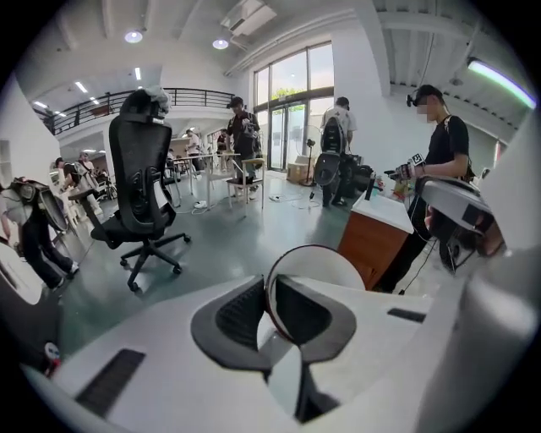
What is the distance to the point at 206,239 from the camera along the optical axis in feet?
3.91

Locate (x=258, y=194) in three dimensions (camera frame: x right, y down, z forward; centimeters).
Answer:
(-21.0, -39.3, 243.1)

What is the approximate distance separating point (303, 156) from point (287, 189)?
4.879 ft

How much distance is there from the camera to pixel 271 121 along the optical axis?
173.06 inches

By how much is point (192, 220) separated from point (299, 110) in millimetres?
4578

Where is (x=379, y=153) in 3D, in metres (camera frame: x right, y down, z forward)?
(2.590, -1.426, 2.251)

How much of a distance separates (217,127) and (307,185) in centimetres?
625.1

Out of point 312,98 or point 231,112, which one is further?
point 231,112

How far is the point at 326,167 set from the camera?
1664 millimetres

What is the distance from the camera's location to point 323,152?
162.8 centimetres

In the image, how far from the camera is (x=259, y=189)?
8.876 feet

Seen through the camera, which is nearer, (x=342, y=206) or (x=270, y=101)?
(x=342, y=206)

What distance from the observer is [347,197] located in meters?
2.40

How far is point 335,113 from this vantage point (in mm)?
1312

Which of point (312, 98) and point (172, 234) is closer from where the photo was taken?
point (172, 234)

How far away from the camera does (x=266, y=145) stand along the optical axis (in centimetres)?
493.7

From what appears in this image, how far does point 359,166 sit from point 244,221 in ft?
7.72
